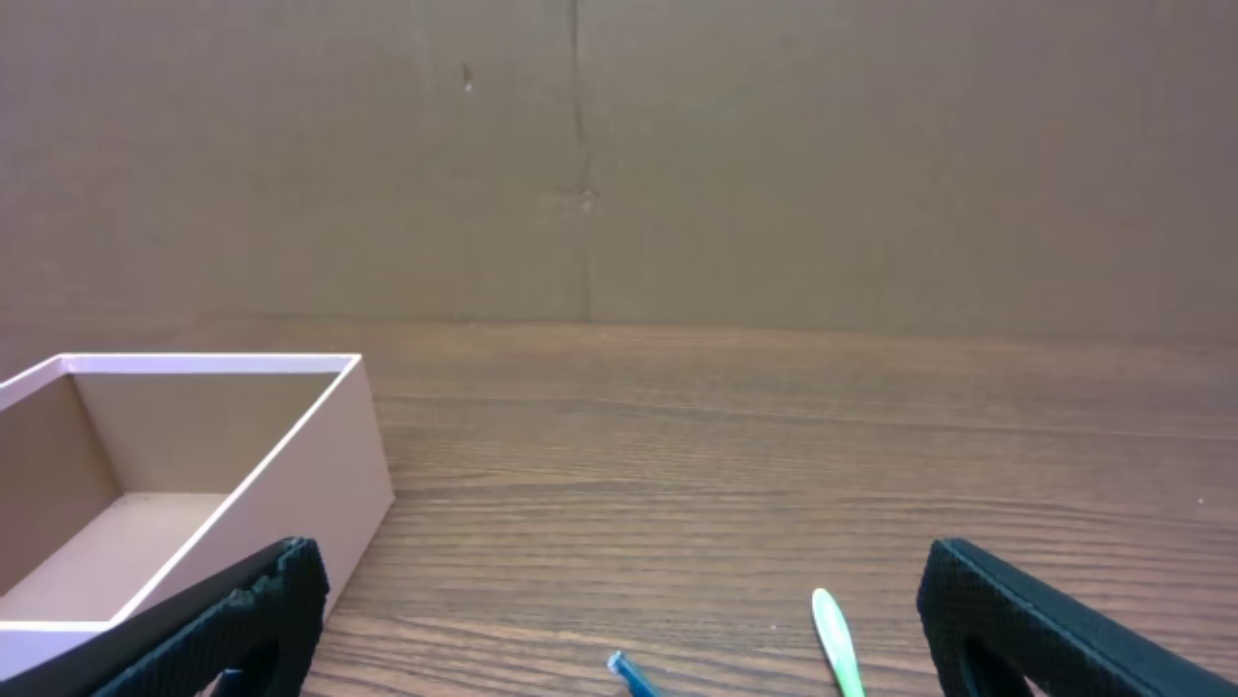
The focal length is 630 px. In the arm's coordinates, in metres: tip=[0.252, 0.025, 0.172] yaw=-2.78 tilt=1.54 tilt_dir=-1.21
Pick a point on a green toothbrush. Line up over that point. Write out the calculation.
Green toothbrush: at (826, 612)
Going straight down, the gripper lands: below the picture
Gap right in the picture ≈ 0.100 m
Gap up in the picture ≈ 0.148 m
Picture right, in the arm's axes = (cos(yaw), sin(yaw)) = (cos(-2.78), sin(-2.78)) = (-0.935, -0.354)
Picture up, in the arm's axes = (-sin(yaw), cos(yaw)) = (0.354, -0.935)
Move = gap right × picture right + gap up × picture up = 0.100 × (-0.935, -0.354) + 0.148 × (0.354, -0.935) = (-0.041, -0.174) m
New position = tip + move = (0.252, 0.025) + (-0.041, -0.174) = (0.211, -0.149) m
Distance to move = √((-0.041)² + (-0.174)²) = 0.179 m
Lined up before the move (within 0.02 m)? 0.179 ≥ 0.02, so no
